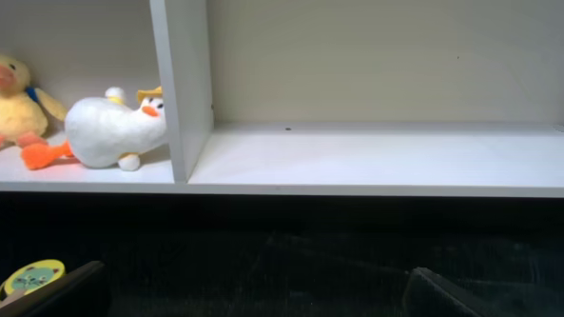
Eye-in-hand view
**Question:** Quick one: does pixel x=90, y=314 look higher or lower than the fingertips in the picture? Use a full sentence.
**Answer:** Pixel x=90, y=314 is lower in the picture.

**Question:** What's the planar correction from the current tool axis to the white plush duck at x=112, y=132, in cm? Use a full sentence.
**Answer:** Move the gripper 15.8 cm to the left and 4.3 cm down.

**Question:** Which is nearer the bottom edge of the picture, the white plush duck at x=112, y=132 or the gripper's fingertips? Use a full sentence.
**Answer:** The gripper's fingertips are closer to the bottom edge than the white plush duck at x=112, y=132.

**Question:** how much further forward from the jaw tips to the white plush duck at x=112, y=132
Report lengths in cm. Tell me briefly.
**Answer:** 23.4 cm ahead.

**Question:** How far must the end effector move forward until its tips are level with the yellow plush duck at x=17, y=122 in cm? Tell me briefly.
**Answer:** 29.8 cm in the pointing direction.

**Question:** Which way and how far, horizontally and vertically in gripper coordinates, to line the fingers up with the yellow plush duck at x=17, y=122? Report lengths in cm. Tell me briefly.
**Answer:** Go 31.2 cm to the left and 5.4 cm down.

